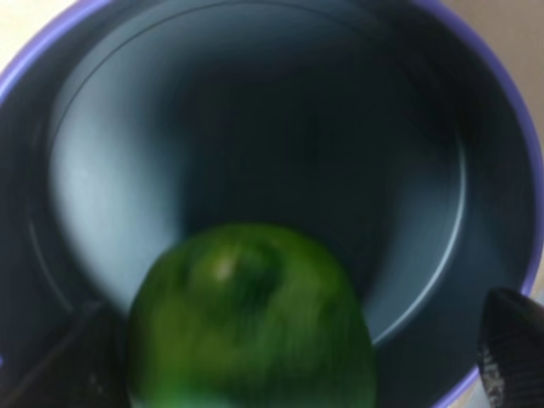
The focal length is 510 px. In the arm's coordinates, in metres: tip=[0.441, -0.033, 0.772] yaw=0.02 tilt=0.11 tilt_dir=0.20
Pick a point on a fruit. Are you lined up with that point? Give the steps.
Fruit: at (251, 323)
Spot straight below the gripper: (290, 332)
Error right in the picture ≈ -0.010 m
Error up in the picture ≈ 0.012 m
Picture right, in the arm's axes = (cos(yaw), sin(yaw)) = (cos(0.02), sin(0.02)) = (1.000, 0.020)
Picture up, in the arm's axes = (-sin(yaw), cos(yaw)) = (-0.020, 1.000)
Move = error right × picture right + error up × picture up = -0.010 × (1.000, 0.020) + 0.012 × (-0.020, 1.000) = (-0.010, 0.012) m
Target = tip + move = (0.441, -0.033) + (-0.010, 0.012) = (0.431, -0.021) m
Length of the move = √((-0.010)² + 0.012²) = 0.016 m
Lined up (within 0.02 m)? 0.016 < 0.02, so yes
